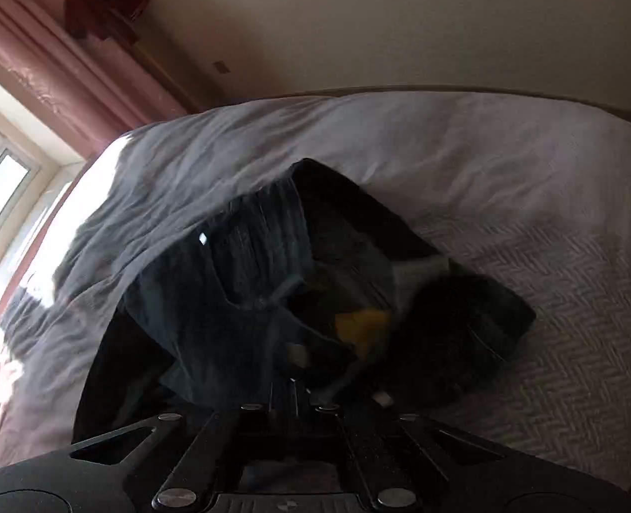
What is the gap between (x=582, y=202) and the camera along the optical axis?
25.4 cm

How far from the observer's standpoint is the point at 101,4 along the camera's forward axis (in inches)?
47.64

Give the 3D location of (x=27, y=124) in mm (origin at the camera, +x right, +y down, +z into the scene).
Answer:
(-1561, -795, 1522)

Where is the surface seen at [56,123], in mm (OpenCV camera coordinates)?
(-1196, -675, 1375)

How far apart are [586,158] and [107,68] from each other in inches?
72.00

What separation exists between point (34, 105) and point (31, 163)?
805 mm

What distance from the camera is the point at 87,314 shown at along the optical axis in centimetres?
59.1

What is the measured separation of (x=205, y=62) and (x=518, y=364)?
6.508ft

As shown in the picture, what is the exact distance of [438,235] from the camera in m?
0.312

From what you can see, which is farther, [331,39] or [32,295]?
[331,39]

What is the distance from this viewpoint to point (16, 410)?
1.881 feet

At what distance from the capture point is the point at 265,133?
0.541 m

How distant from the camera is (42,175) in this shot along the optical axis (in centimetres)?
189.8

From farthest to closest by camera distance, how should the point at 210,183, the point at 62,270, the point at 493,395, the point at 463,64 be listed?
the point at 463,64 > the point at 62,270 > the point at 210,183 > the point at 493,395

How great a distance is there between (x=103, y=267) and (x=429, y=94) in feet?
2.106

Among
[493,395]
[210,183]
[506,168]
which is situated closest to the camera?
[493,395]

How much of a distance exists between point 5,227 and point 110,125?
111.0 cm

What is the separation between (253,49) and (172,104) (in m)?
0.484

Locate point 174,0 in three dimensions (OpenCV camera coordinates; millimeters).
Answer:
(-618, -1221, 1351)

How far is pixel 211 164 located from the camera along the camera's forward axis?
22.81 inches

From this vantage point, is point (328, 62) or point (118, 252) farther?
point (328, 62)

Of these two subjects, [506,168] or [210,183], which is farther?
[210,183]

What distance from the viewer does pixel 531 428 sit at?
0.183 metres
